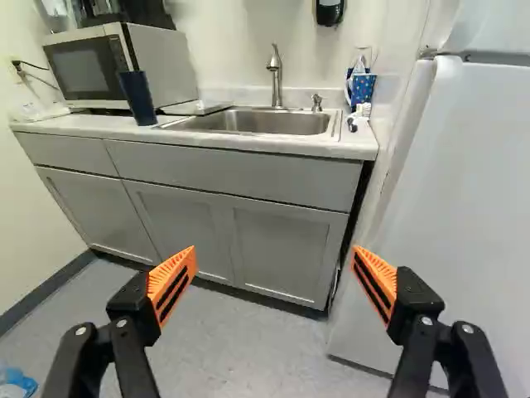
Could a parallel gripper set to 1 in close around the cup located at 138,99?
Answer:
no
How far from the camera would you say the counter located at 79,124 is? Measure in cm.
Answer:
around 75.2 cm
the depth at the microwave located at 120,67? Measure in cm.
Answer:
around 71.8 cm
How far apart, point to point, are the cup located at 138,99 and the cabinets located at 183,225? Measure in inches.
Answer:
around 18.4 in
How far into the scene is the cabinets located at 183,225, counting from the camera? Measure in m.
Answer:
around 0.811 m
